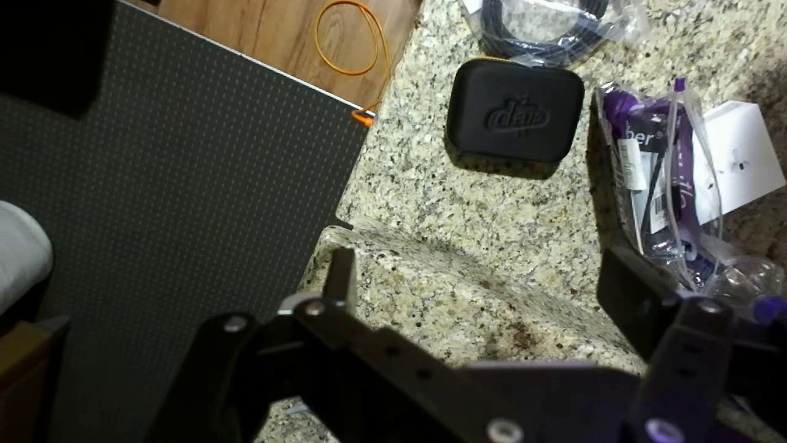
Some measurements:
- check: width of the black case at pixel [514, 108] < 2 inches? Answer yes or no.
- No
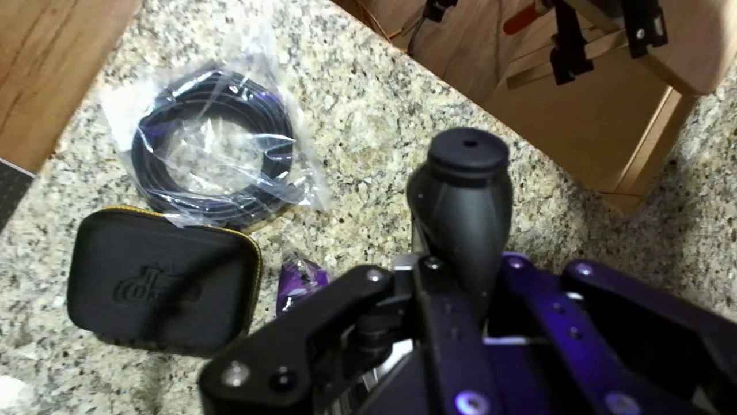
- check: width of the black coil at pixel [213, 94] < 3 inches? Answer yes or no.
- No
